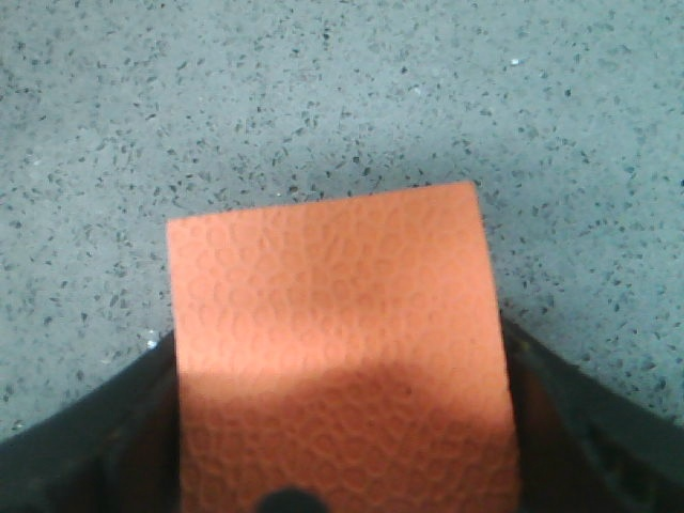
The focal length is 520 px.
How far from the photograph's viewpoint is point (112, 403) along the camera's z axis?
80mm

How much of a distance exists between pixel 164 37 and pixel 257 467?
0.15 meters

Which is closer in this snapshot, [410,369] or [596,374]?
[410,369]

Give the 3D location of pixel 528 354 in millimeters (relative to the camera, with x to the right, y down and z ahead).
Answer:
(33, 22, 94)

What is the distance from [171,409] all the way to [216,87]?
11.8 cm

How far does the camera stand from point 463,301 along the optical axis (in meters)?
0.09

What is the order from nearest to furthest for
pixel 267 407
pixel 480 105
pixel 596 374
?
pixel 267 407
pixel 596 374
pixel 480 105

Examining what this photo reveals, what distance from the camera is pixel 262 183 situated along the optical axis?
166mm

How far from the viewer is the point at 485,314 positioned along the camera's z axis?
0.09 meters

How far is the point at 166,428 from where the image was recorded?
8.6 centimetres

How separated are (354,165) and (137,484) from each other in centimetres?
11.3

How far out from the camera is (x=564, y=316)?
0.16 metres

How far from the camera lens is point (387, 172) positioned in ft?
0.55

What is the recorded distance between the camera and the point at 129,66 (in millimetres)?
176

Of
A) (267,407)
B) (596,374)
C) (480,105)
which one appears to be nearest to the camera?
(267,407)

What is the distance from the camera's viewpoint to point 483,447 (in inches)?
3.56

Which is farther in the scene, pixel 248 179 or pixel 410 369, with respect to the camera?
pixel 248 179

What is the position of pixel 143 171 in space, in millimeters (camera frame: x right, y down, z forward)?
(-63, -19, 167)

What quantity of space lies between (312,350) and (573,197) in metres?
0.11

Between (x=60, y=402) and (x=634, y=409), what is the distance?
0.14 metres

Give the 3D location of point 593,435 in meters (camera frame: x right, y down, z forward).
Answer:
(0.036, 0.029, 0.075)

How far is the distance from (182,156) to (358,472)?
0.380 feet
